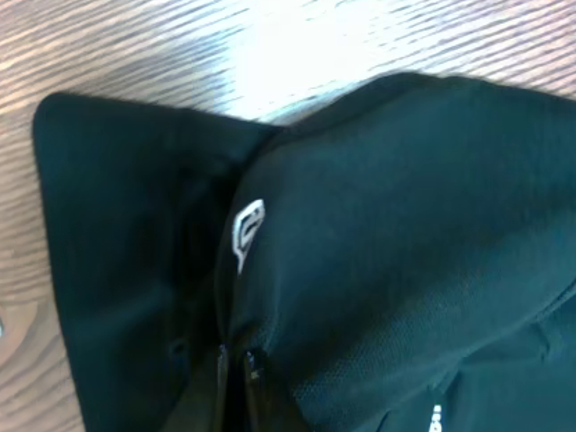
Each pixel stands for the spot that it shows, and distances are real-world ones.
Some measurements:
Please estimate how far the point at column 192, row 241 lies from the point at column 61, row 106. 0.086 metres
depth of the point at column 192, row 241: 0.213 metres
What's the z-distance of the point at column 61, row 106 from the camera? 0.195 metres
